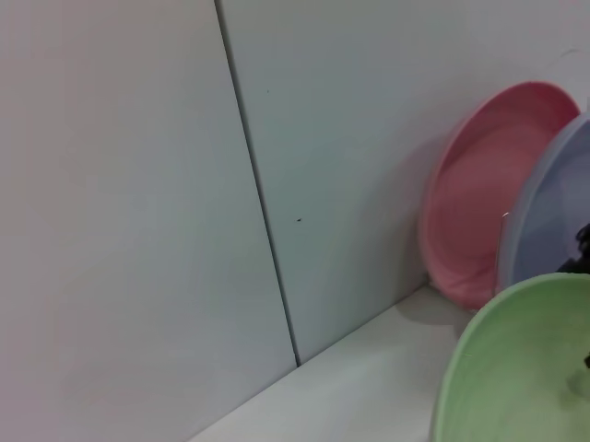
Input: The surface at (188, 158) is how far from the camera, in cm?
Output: Approximately 35.9 cm.
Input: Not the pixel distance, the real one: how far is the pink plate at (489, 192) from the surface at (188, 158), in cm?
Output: Close to 28.8 cm.
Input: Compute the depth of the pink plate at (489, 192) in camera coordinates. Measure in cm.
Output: Somewhere near 51.0 cm.
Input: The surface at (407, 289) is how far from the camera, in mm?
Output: Roughly 547 mm.
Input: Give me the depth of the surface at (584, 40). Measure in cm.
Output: 56.4 cm.
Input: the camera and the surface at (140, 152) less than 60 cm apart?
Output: Yep
